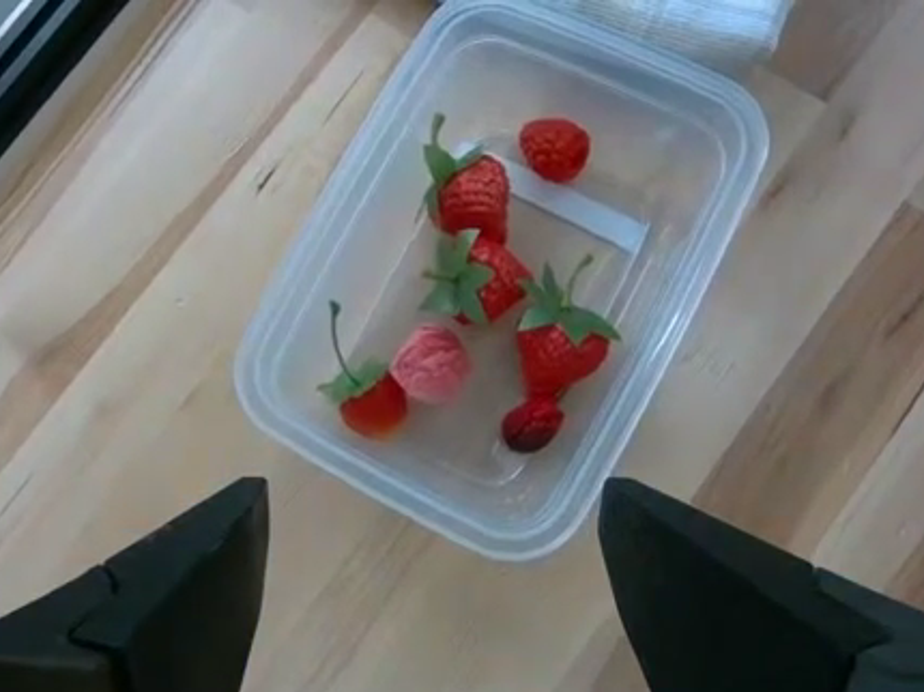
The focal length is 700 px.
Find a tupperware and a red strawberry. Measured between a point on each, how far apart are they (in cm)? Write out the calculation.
Tupperware: at (654, 250), depth ≈ 27.1 cm
Red strawberry: at (555, 140), depth ≈ 26.4 cm
Offset in the image plane ≈ 5.7 cm
Depth offset = 27.1 - 26.4 = 0.7 cm
Straight-line distance = √(offset in the image plane² + depth offset²) = √(5.7² + 0.7²) = 5.7 cm
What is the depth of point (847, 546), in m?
0.247
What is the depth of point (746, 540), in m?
0.083
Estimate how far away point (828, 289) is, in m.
0.263
